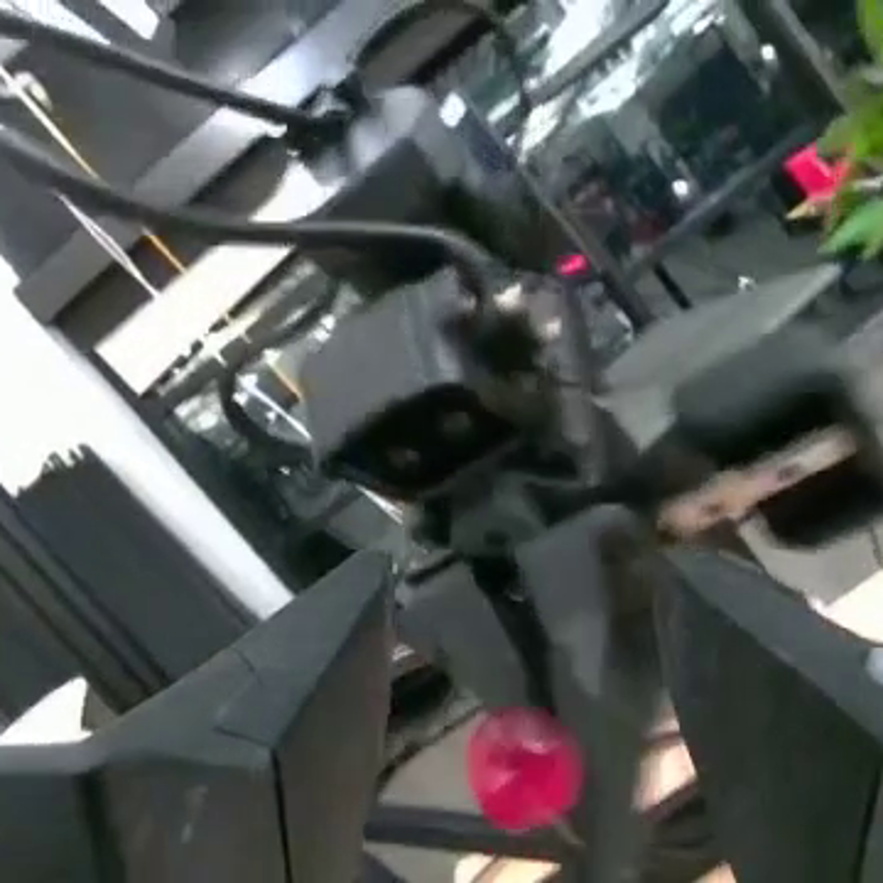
In reality, the red cherry at <523, 751> is 2.4 centimetres wide.
In camera coordinates, the red cherry at <523, 751> has a depth of 16.1 centimetres.
